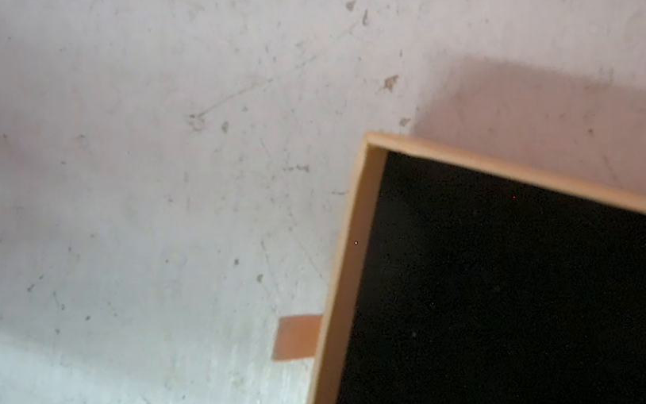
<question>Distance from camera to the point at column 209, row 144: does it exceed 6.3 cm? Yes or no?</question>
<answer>yes</answer>
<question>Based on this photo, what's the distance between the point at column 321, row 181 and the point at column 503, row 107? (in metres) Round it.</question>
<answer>They're about 0.05 m apart.</answer>
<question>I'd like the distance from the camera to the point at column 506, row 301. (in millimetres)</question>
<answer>Roughly 94 mm from the viewpoint.</answer>
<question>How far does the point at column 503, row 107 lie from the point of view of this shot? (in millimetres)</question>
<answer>Its depth is about 121 mm.</answer>
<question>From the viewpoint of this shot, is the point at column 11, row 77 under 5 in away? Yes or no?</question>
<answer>no</answer>
